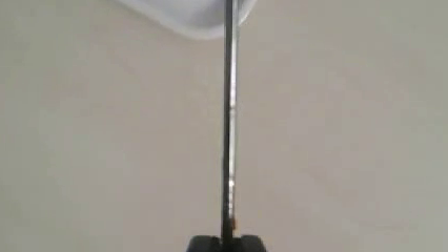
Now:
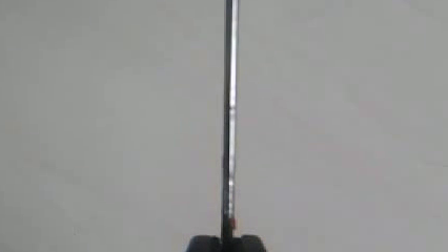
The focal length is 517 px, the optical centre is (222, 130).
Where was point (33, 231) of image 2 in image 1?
out of view
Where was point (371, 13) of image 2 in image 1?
[311, 88]
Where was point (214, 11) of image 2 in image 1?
[168, 74]
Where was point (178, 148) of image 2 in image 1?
[126, 197]
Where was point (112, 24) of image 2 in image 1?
[71, 78]
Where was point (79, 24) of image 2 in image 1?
[39, 75]
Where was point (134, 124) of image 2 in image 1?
[85, 172]
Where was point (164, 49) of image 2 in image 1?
[119, 105]
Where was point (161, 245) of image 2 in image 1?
out of view
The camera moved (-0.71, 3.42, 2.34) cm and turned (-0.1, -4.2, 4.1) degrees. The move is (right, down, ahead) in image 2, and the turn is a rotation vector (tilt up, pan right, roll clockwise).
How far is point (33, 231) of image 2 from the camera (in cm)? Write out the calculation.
Match in image 1: out of view, so can't triangulate
Depth ≈ 31.5 cm
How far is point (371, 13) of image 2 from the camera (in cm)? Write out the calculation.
Match in image 1: (311, 88)
Lens distortion: small
With the camera's turn undone = (311, 88) rotated by (0.1, 4.2, -4.1) degrees = (347, 79)
Shift in y = 79 - 13 = 66 px
Pixels from centre = 79 - 130 = -51 px
Depth = (focal length × move down - pixels from centre × move ahead) / shift = (517 × 3.42 - (-51) × 2.34) / 66 = (1768.14 - (-119.34)) / 66 = 1887.48 / 66 = 28.6 cm
